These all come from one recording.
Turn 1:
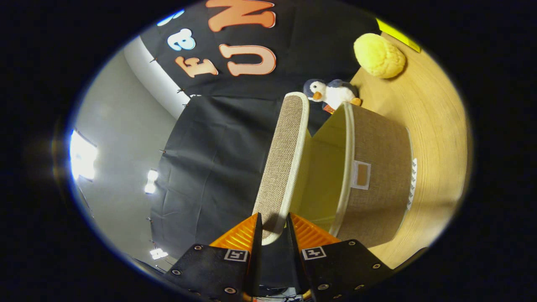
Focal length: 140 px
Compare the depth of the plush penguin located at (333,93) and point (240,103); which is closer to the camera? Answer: the plush penguin located at (333,93)
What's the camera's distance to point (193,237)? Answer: 830mm
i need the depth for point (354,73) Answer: 478mm
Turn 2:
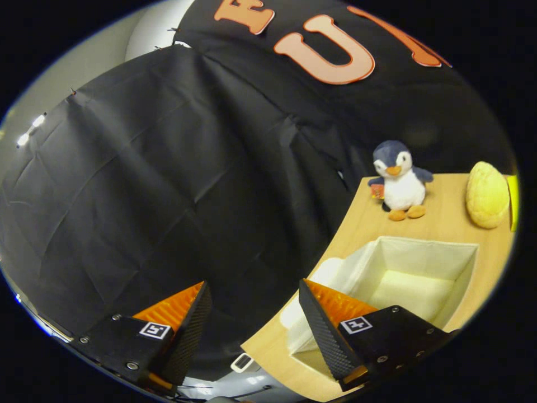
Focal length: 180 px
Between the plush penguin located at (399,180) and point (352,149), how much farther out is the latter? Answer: 400mm
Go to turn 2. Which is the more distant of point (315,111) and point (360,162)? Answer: point (360,162)
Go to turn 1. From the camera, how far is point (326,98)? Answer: 480mm
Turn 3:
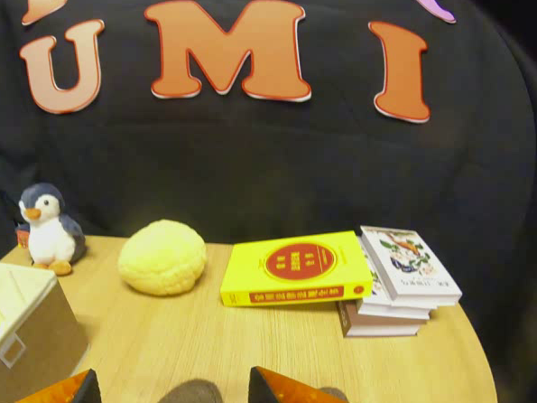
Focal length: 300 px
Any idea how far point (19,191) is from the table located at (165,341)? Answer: 843mm
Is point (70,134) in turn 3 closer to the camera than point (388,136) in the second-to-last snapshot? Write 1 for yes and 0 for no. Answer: 0
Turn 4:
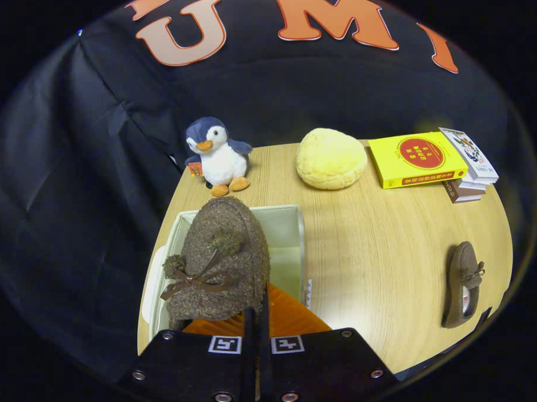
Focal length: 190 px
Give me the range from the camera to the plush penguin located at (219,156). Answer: 454mm
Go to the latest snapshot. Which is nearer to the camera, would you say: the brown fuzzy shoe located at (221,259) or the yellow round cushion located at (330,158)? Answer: the brown fuzzy shoe
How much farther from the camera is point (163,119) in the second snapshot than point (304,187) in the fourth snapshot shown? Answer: 136mm
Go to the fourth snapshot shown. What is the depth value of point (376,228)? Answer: 376mm
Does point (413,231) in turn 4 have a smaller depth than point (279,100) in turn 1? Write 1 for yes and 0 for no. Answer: 1
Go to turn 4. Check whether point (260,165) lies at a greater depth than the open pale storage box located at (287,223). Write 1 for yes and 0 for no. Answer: 1
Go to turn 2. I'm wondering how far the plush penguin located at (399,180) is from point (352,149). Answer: 460mm
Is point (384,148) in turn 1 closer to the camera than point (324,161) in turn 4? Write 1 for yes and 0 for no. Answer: 1
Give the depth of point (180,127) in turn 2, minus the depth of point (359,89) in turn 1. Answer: 241mm
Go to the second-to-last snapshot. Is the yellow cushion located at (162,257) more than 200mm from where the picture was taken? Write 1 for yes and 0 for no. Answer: 1
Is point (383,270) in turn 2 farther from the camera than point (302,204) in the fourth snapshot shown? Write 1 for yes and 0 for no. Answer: 0
